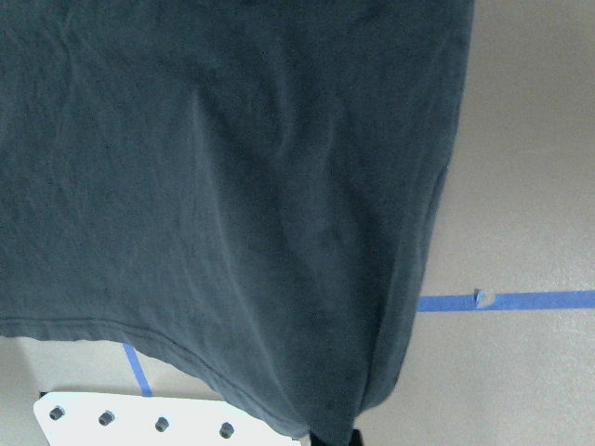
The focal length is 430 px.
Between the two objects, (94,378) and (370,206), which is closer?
(370,206)

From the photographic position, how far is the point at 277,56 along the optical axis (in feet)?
0.734

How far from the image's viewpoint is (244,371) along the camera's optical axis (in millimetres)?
268

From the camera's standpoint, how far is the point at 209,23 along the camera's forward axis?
0.756 ft

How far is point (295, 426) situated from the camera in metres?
0.216

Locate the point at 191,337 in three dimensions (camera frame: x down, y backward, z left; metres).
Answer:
(0.079, -0.293, 0.073)

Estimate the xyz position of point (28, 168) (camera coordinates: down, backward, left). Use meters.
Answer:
(-0.039, -0.313, 0.197)

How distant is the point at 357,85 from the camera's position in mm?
215

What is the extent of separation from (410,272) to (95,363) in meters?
0.287

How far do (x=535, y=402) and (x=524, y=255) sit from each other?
9.2 cm

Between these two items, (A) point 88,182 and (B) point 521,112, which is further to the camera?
(A) point 88,182

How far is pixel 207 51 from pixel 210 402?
0.250m

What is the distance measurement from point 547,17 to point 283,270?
0.170m

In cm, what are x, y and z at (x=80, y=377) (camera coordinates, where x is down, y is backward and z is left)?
(13.9, -38.1, 19.4)

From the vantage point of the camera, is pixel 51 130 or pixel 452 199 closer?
pixel 452 199

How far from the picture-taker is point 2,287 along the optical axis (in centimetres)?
36.3

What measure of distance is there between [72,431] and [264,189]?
0.309m

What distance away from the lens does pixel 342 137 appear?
222 mm

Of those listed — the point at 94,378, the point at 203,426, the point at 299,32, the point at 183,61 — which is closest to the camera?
the point at 299,32

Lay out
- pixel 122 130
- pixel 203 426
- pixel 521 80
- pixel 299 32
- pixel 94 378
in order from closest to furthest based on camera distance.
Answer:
pixel 521 80 < pixel 299 32 < pixel 122 130 < pixel 203 426 < pixel 94 378

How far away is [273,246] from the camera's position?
9.28 inches

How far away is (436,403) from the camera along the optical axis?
0.267m

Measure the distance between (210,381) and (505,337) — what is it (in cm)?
19.2
